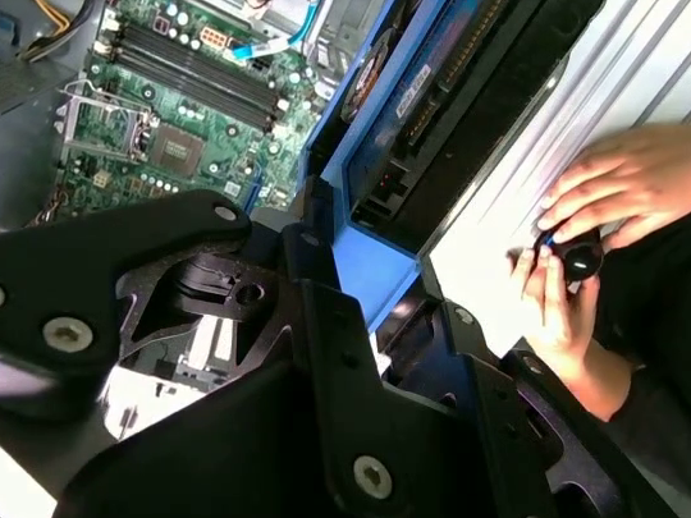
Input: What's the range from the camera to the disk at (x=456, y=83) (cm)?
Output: 12.5 centimeters
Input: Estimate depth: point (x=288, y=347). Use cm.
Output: 9.1 centimeters
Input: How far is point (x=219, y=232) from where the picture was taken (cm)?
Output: 10.1 centimeters
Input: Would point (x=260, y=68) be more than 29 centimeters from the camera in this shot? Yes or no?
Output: Yes
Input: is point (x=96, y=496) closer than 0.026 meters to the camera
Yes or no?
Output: No
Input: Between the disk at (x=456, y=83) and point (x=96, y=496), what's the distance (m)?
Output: 0.113 meters
